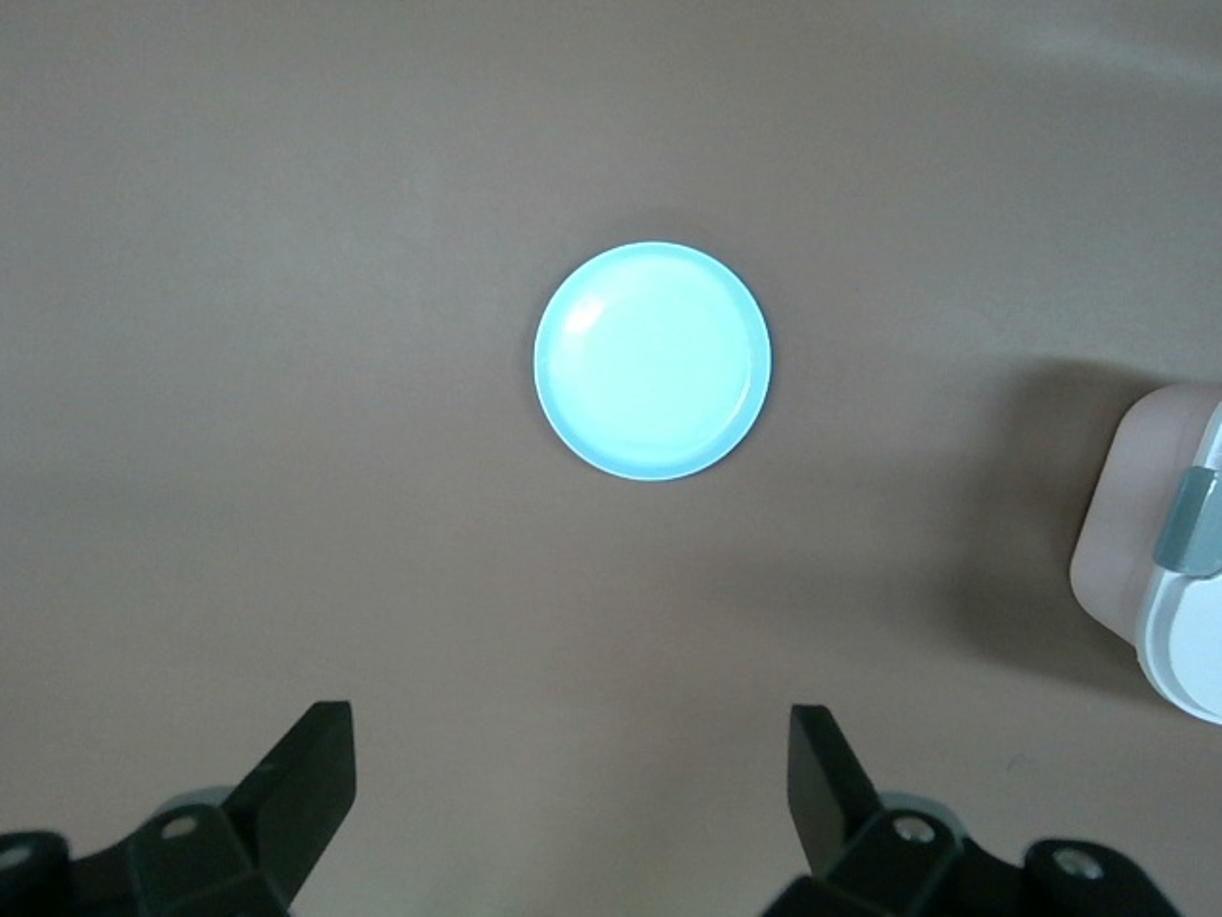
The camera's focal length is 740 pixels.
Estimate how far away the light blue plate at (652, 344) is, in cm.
58.1
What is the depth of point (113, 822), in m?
0.678
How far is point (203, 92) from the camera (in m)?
0.590
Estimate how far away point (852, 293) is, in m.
0.585
